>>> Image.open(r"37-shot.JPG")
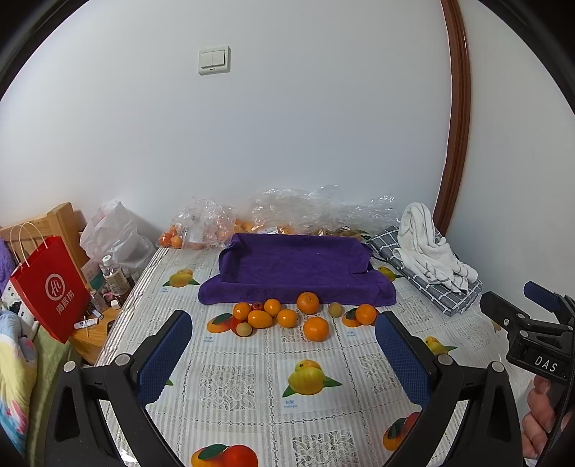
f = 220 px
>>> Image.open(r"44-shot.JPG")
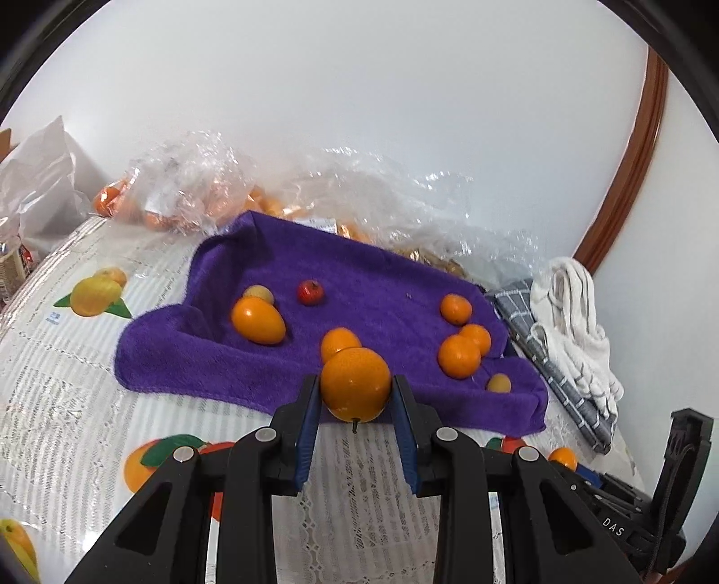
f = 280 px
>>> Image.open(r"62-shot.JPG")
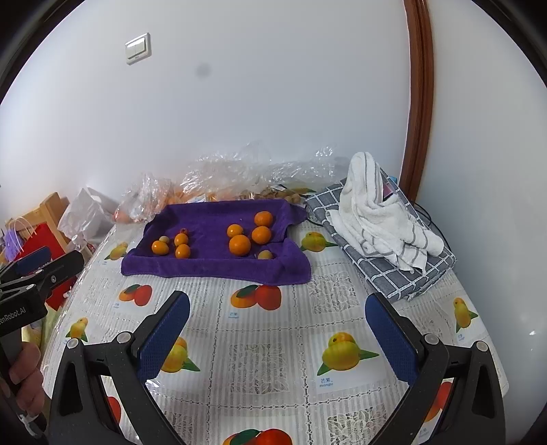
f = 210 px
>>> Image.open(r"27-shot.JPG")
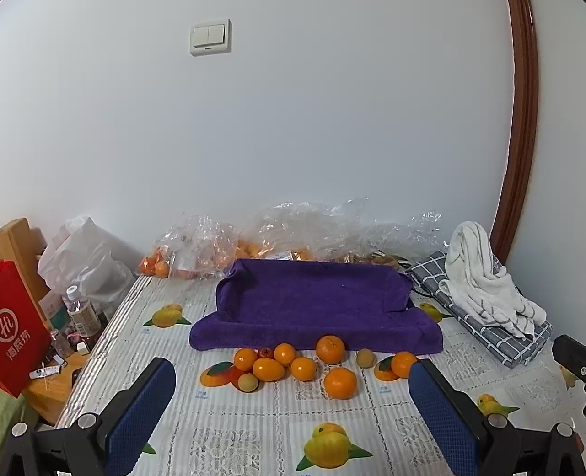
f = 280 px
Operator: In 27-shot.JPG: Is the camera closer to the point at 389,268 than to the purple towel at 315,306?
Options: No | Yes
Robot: No
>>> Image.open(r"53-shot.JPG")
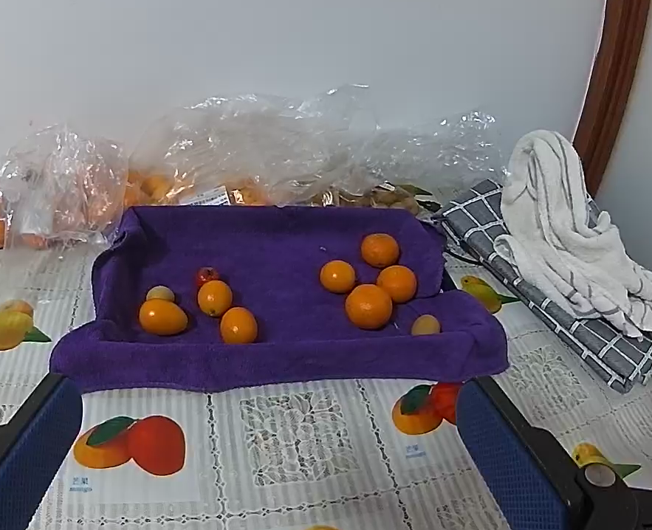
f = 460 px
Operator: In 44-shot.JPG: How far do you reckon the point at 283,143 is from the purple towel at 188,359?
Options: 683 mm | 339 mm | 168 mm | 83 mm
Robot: 339 mm
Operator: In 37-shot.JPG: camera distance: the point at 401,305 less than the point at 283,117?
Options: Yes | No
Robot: Yes
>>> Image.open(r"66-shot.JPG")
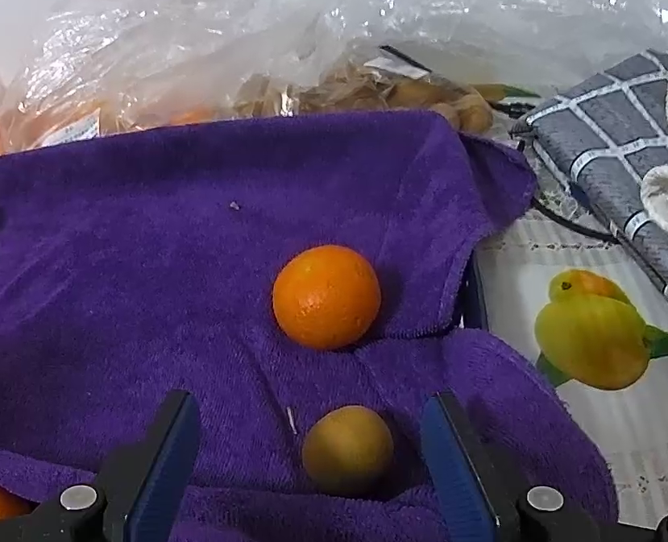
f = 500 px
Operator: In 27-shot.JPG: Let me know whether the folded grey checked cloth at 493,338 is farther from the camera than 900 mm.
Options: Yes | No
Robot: No
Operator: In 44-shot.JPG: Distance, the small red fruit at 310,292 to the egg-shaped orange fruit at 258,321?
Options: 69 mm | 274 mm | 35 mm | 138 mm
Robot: 69 mm
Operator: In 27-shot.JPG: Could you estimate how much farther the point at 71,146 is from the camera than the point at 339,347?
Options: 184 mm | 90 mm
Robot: 184 mm
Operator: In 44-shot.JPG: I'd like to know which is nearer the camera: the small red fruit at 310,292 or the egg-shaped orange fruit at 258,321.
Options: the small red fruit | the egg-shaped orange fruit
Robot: the egg-shaped orange fruit
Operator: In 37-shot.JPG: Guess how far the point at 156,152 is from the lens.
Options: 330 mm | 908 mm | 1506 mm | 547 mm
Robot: 547 mm
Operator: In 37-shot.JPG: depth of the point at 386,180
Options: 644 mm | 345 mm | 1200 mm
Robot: 644 mm
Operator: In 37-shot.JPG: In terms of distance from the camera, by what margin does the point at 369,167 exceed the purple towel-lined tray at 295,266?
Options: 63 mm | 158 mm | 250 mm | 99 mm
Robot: 99 mm
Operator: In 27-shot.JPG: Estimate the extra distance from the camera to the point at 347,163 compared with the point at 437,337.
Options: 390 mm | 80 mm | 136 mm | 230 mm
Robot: 230 mm
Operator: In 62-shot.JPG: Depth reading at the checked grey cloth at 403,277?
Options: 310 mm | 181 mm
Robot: 310 mm
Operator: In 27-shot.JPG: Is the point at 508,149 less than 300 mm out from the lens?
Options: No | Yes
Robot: No
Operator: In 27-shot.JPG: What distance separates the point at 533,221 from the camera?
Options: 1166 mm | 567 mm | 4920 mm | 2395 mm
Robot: 567 mm
